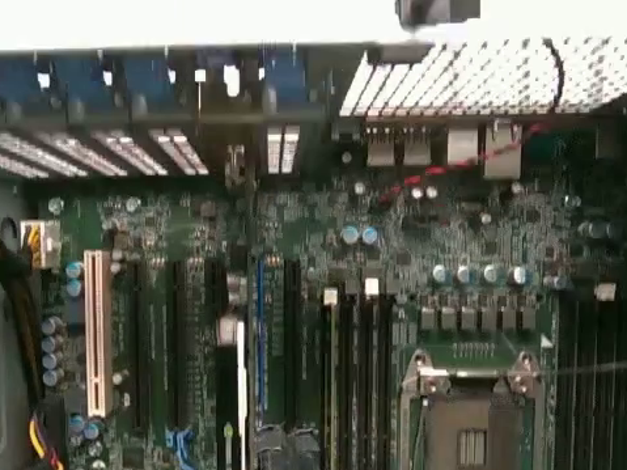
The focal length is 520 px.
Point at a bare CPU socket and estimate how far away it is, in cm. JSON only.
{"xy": [470, 435], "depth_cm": 27.1}
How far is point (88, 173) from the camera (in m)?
0.26
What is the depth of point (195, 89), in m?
0.16
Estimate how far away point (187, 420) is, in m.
0.28
